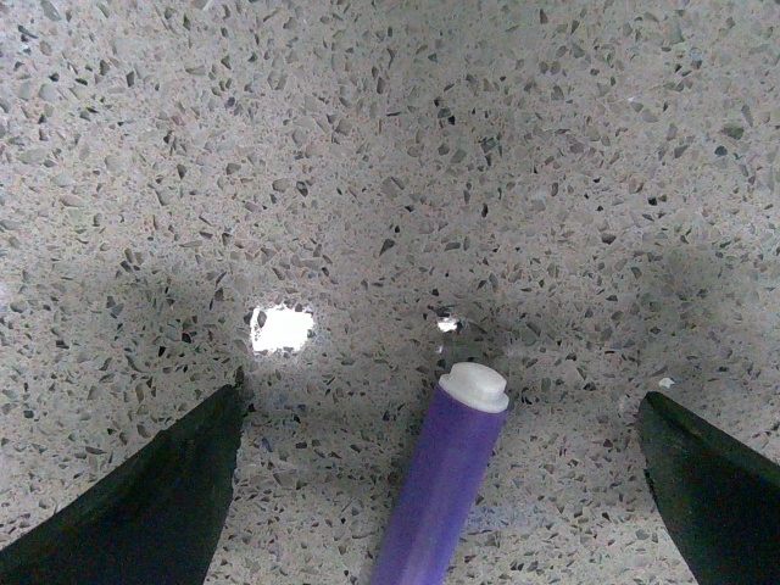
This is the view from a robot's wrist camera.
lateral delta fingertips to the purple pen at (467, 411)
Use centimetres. right 0.6 cm
